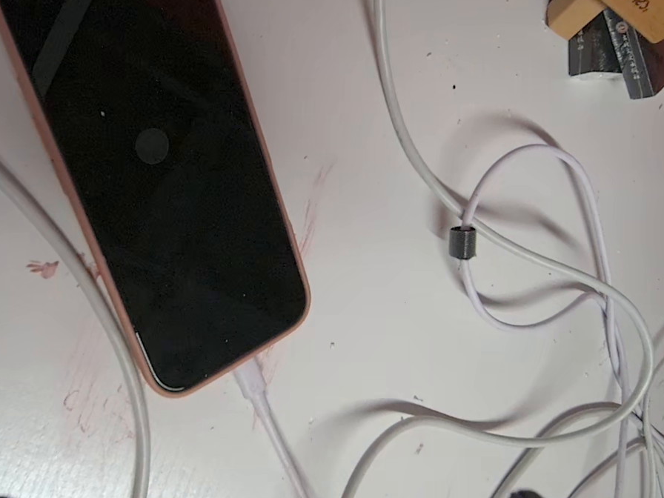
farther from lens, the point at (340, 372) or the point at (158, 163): point at (340, 372)
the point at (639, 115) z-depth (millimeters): 360
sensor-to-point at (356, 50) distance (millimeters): 227
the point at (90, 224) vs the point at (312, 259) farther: point at (312, 259)
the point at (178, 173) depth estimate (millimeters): 176
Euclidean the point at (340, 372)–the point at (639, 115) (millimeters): 270
